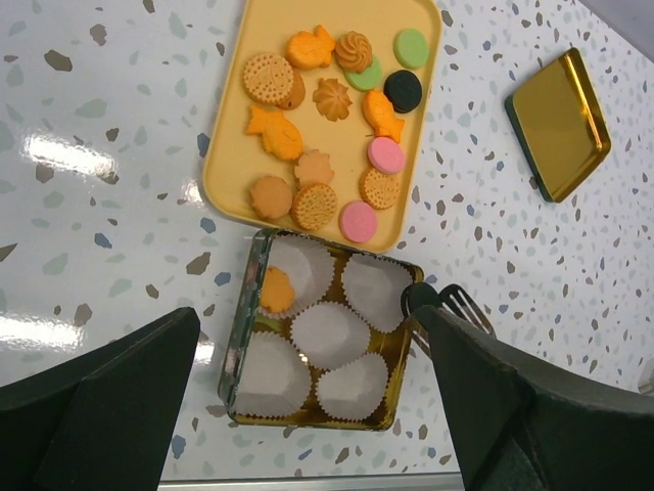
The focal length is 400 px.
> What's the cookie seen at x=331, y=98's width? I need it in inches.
approx. 1.6 in
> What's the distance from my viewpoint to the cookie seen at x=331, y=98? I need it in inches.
approx. 15.9 in
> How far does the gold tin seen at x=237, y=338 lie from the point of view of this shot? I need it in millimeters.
approx. 348 mm
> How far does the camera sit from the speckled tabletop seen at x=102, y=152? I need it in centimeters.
approx. 32.6 cm
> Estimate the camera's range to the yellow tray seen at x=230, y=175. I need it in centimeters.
approx. 37.0 cm
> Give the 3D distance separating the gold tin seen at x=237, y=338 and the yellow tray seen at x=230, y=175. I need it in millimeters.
approx. 148 mm
